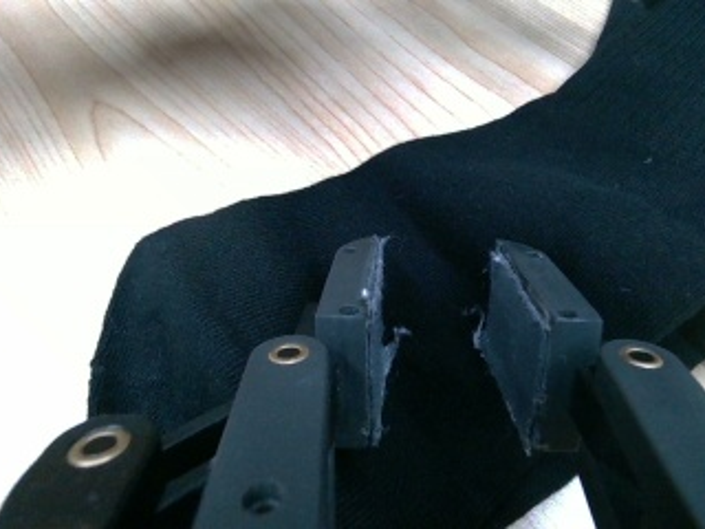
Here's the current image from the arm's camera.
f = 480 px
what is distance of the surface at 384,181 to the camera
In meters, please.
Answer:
around 0.121 m
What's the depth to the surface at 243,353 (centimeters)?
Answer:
around 9.4 cm
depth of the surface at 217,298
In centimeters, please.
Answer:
around 10.0 cm
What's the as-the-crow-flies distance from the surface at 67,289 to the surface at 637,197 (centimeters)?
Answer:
around 14.3 cm
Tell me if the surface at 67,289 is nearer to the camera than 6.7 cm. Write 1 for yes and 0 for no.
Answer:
0
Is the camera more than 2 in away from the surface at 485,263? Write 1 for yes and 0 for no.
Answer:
1
